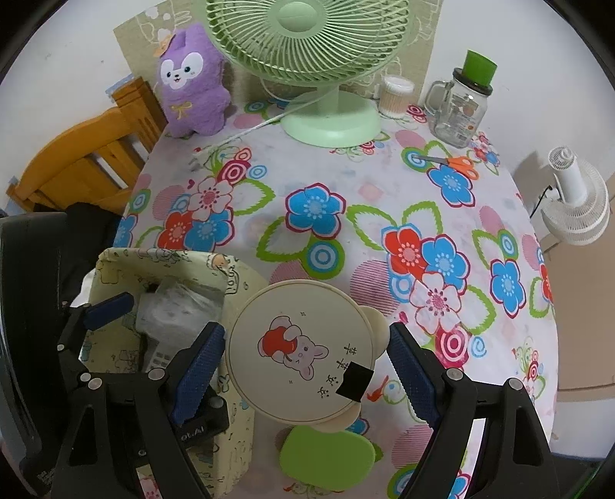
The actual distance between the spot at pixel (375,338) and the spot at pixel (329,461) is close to 6.7 inches.
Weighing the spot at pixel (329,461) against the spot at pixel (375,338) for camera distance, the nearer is the spot at pixel (375,338).
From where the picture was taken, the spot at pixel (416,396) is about 2.9 inches away.
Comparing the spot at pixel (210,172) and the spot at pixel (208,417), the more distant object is the spot at pixel (210,172).
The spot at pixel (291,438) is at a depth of 7.3 inches.
